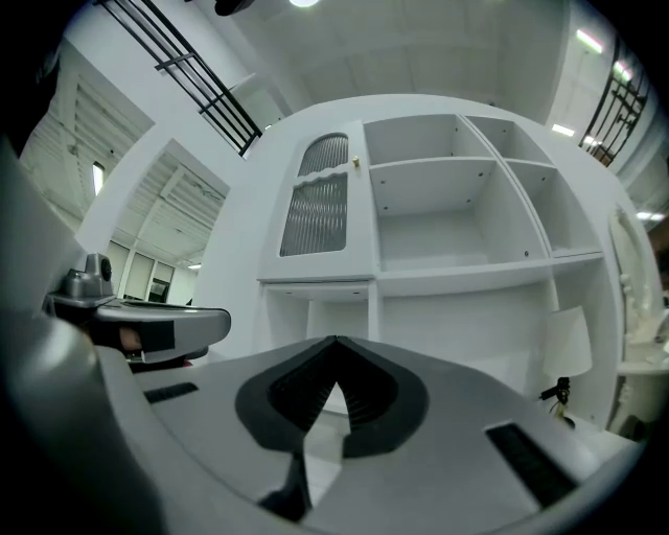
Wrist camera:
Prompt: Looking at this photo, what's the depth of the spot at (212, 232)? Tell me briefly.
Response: Around 47.0 inches.

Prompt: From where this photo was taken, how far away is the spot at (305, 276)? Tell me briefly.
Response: 13.0 inches from the camera.

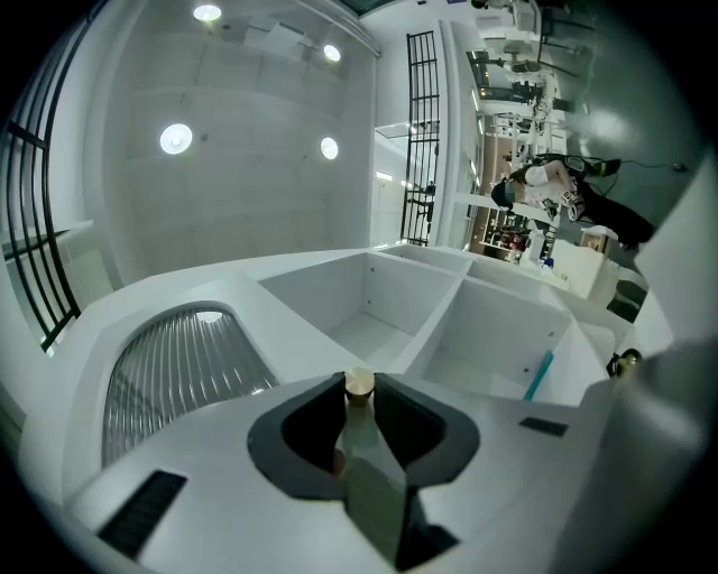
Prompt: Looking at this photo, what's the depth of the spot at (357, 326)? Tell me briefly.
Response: Around 23.0 inches.

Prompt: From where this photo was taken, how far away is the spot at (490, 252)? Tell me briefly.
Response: 210.1 inches from the camera.

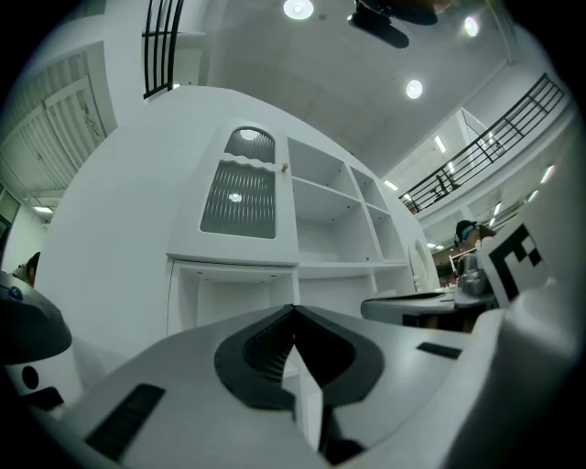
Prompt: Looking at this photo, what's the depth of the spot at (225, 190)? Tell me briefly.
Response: Around 13.2 inches.

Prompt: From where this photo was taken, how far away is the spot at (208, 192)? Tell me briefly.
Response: 12.1 inches from the camera.

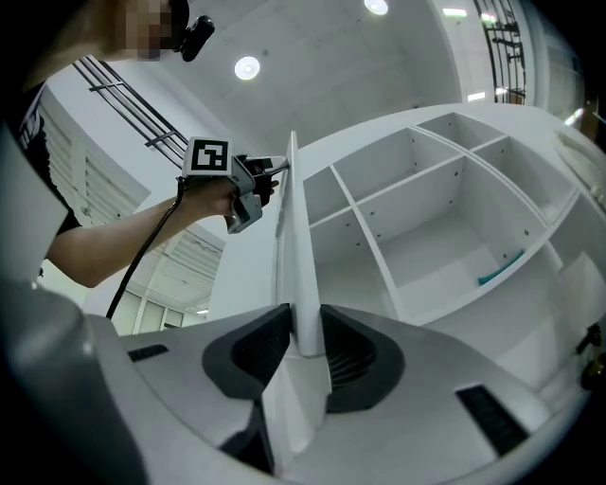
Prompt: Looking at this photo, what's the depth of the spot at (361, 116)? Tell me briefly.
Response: Around 131.7 inches.

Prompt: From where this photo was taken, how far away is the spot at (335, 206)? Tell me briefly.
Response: 29.8 inches from the camera.

